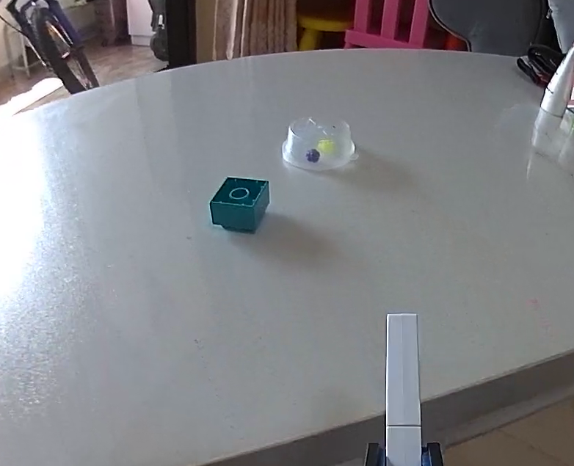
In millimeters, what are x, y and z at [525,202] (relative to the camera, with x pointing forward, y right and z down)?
(333, 189, -32)

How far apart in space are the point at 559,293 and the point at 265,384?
0.644ft

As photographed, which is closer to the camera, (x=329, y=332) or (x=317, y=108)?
(x=329, y=332)

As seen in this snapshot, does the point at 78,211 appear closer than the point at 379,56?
Yes

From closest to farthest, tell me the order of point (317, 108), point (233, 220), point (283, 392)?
point (283, 392) < point (233, 220) < point (317, 108)

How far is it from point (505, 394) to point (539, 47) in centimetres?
58.5

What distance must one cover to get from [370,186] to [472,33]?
2.104 feet

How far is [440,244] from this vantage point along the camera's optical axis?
0.29 m

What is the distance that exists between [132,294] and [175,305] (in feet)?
0.11

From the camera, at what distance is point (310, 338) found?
237 mm

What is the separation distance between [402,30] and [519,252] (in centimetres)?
113.9

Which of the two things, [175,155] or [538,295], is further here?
[175,155]

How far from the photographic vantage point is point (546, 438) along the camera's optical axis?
23.28 inches

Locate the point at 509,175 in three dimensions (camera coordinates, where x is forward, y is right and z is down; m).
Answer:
(0.365, 0.191, -0.059)

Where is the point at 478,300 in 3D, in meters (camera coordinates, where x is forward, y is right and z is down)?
(0.252, 0.114, 0.038)

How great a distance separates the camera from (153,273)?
285 mm

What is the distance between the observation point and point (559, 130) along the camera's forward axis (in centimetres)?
45.5

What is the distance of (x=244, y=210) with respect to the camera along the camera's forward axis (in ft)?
0.96

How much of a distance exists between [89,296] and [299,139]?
19.8cm

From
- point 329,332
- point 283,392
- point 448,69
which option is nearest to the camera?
point 283,392

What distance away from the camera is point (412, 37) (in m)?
1.20

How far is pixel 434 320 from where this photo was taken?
24.2 cm

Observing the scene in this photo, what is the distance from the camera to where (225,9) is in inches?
55.16
